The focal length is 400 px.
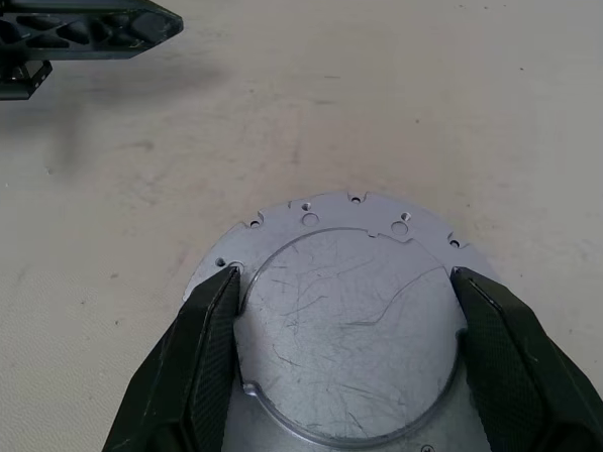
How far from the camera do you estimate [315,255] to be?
0.344 feet

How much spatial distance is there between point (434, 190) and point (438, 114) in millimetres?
44

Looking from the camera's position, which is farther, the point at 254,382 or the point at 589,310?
the point at 589,310

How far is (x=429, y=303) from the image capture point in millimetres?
97

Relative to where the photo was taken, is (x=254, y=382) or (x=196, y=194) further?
(x=196, y=194)

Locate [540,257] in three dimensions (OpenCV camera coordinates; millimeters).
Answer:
(79, 11, 131)

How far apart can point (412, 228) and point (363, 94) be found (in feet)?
0.319

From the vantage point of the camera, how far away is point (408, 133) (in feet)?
0.557

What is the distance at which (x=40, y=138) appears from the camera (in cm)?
18.7

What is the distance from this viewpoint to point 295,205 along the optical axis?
0.387 feet

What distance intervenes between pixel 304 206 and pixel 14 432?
102 mm

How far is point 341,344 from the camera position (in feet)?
0.302

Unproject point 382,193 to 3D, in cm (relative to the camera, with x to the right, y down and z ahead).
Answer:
(3.1, -1.3, 15.3)

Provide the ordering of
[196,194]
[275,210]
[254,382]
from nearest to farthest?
[254,382] → [275,210] → [196,194]

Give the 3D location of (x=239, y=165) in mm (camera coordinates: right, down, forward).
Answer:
(-25, -25, 166)

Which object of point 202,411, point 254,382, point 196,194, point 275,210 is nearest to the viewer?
point 202,411

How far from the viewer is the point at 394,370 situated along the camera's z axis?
0.089 m

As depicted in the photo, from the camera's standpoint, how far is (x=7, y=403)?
115 millimetres

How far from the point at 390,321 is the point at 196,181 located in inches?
4.02

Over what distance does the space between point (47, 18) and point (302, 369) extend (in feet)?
0.544

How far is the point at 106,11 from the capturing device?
0.159 metres

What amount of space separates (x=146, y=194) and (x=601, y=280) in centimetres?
16.4

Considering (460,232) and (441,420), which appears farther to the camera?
(460,232)
